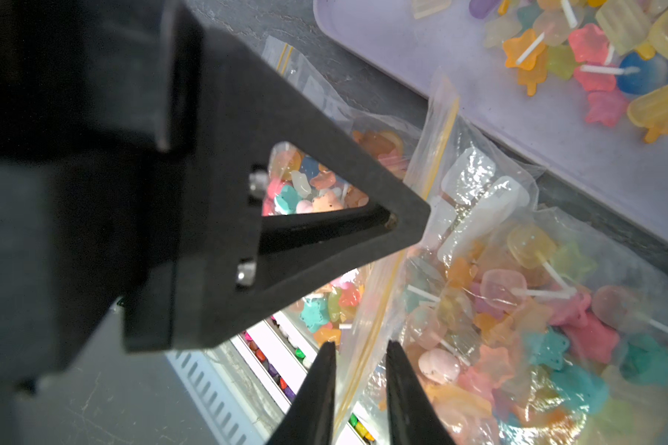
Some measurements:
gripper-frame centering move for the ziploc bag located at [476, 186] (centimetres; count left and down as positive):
(-6.5, -4.0)
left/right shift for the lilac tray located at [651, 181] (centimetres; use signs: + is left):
-16.0
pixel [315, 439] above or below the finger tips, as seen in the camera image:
below
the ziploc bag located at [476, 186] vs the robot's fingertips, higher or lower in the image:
higher
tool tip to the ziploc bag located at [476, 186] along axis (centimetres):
7.0
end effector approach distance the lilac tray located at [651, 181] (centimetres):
6.8
